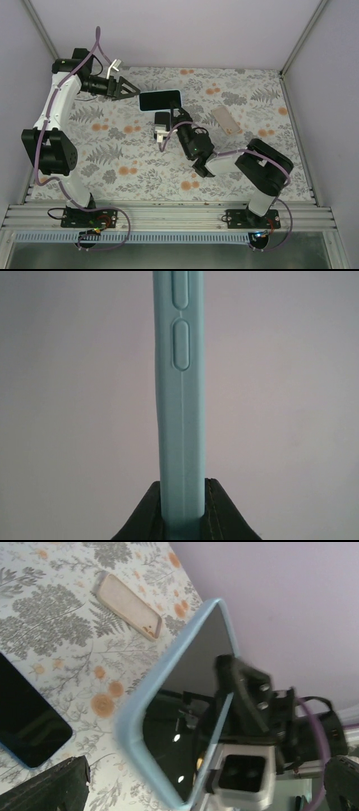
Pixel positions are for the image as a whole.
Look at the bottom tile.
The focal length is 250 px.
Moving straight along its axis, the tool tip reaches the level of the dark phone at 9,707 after 18 centimeters.
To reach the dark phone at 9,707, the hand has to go left.
